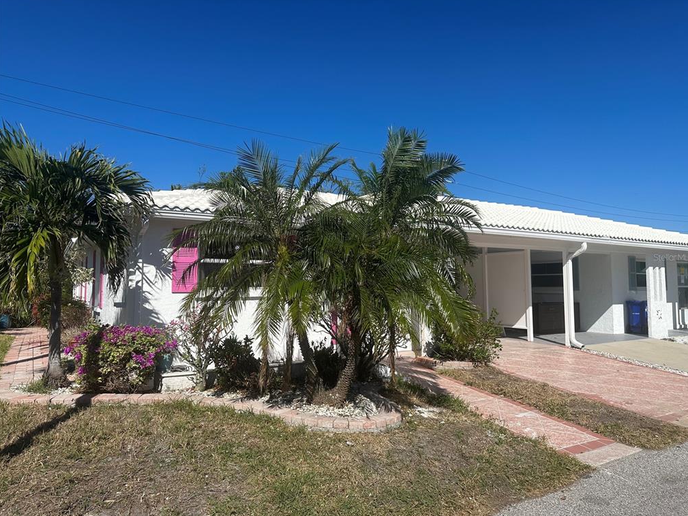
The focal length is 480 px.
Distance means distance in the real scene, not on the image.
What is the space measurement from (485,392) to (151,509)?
229 inches

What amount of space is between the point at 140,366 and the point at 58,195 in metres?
2.46

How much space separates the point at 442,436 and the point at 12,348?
1003 cm

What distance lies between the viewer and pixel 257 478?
4128mm

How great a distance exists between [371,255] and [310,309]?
0.94 metres

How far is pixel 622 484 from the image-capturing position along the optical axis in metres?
4.54

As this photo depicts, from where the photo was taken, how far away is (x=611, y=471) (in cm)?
487

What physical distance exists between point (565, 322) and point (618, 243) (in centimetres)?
273

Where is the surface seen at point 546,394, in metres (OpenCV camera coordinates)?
(3.31, 2.23, 7.82)

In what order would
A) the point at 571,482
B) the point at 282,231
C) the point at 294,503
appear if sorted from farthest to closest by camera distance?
1. the point at 282,231
2. the point at 571,482
3. the point at 294,503

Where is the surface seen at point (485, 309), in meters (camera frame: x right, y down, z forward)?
(4.14, 1.50, 14.03)

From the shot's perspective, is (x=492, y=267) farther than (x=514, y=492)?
Yes

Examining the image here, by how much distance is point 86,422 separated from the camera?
518cm

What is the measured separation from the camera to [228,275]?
569 cm

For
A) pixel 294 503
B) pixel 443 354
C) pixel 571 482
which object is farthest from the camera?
pixel 443 354

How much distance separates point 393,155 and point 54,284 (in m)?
4.99

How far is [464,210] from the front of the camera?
7.25 metres

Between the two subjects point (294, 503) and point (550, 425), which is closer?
point (294, 503)

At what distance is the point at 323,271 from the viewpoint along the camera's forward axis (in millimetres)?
5443

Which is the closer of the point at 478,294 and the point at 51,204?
the point at 51,204

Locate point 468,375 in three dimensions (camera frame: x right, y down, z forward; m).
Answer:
(2.33, 2.22, 8.99)

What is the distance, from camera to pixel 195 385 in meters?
6.99

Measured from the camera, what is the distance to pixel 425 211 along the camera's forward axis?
647 cm
